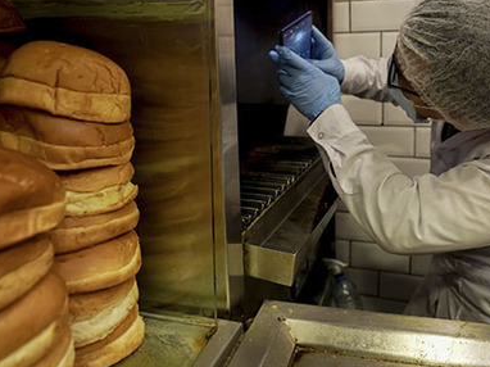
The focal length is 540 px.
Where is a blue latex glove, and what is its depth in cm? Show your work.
Pixel: (304, 84)
Edges: (272, 50), (329, 107)
Size in the image = √((329 − 272)² + (107 − 50)²) = 81 px
Real size ≈ 13.1 cm
Distance = focal length × real size ÷ size in the image = 540 × 13.1 ÷ 81 = 87.3 cm
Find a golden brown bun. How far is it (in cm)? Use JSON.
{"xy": [58, 137], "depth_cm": 52.4}
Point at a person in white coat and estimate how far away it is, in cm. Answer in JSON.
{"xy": [480, 161], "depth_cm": 83.8}
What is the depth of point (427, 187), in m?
0.822
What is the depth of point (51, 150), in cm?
52.4
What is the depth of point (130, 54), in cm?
62.7
